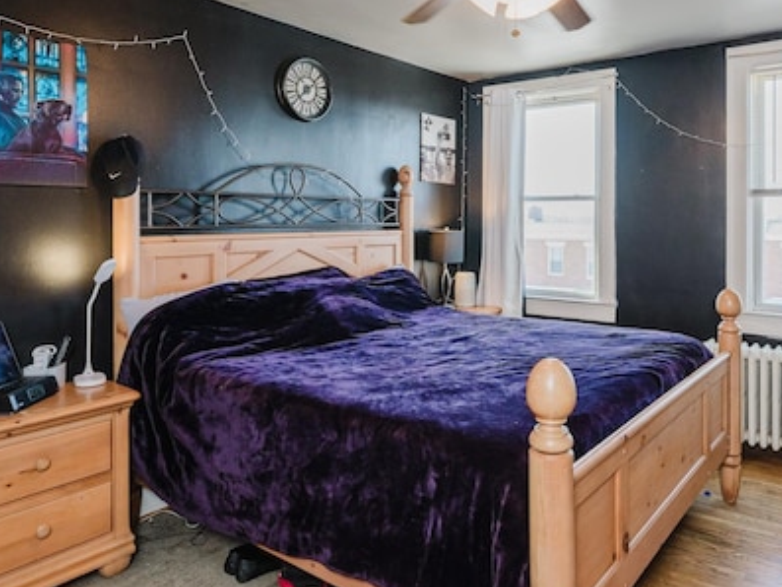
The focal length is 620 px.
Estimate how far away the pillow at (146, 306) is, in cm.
274.8
